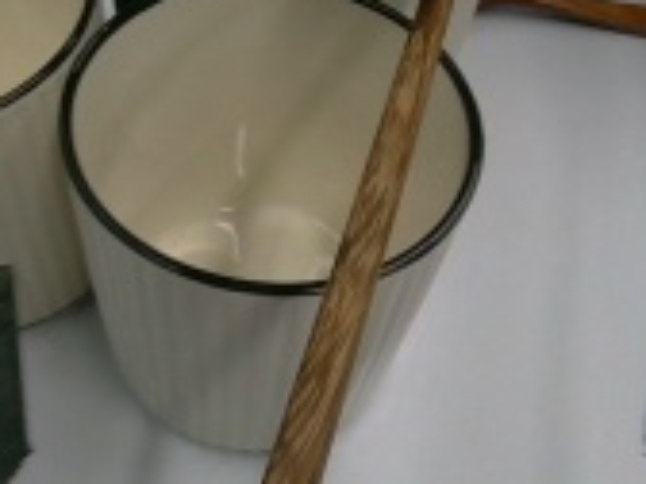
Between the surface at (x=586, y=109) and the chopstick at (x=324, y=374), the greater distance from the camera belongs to the surface at (x=586, y=109).
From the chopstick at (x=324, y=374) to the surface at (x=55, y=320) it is 161mm.
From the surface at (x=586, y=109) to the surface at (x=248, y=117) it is 151mm.
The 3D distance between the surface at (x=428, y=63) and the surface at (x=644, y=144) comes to 200mm.
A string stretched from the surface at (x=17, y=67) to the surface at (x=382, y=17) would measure 116mm.
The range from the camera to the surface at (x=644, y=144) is 317mm.
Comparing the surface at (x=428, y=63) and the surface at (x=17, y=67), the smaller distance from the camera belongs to the surface at (x=428, y=63).
